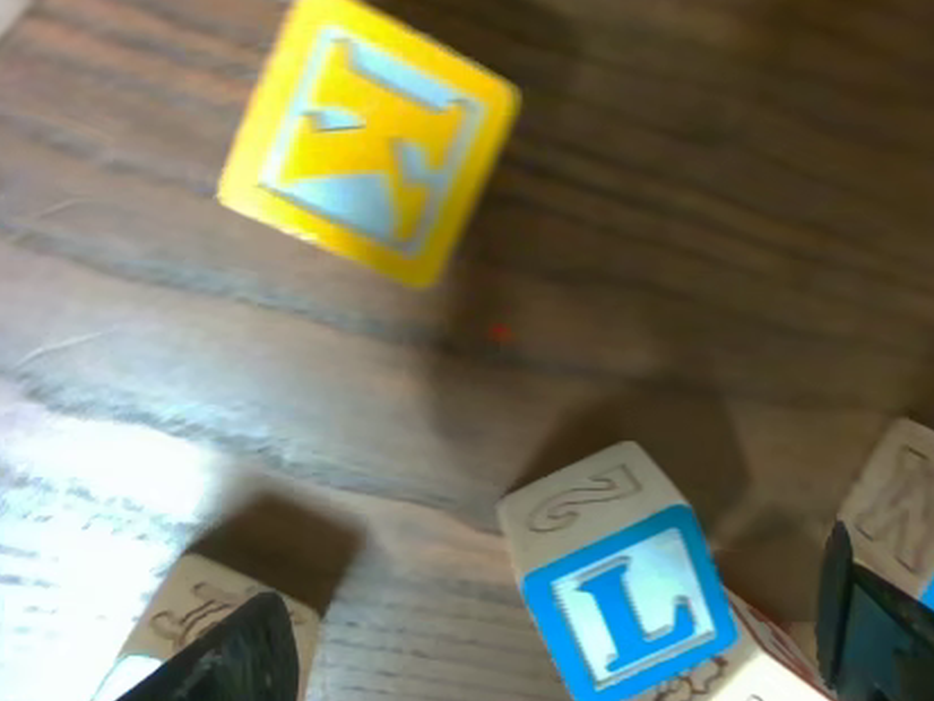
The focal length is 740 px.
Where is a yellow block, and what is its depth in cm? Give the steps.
Position in the image: (378, 116)
Edges: (256, 88), (482, 186)
Span in the image = √((482 − 256)² + (186 − 88)²) = 246 px
Real span ≈ 3.1 cm
Depth = focal length × real span / span in the image = 740 × 3.1 / 246 = 9.3 cm
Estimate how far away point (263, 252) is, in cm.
12.8
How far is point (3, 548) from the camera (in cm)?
13.2
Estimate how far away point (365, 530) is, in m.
0.144
